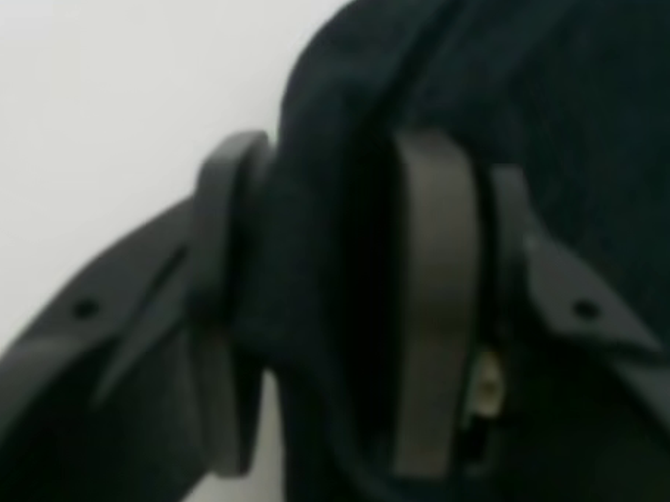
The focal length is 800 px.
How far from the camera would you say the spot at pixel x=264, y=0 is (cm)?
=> 13 centimetres
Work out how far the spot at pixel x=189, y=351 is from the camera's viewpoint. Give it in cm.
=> 9 centimetres
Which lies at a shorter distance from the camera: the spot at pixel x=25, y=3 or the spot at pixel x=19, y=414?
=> The spot at pixel x=19, y=414
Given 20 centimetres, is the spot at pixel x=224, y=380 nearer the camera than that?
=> Yes
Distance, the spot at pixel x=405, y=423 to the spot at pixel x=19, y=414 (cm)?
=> 4 centimetres
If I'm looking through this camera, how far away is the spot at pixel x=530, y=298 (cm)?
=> 9 centimetres
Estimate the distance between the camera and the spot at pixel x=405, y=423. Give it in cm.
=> 9 centimetres
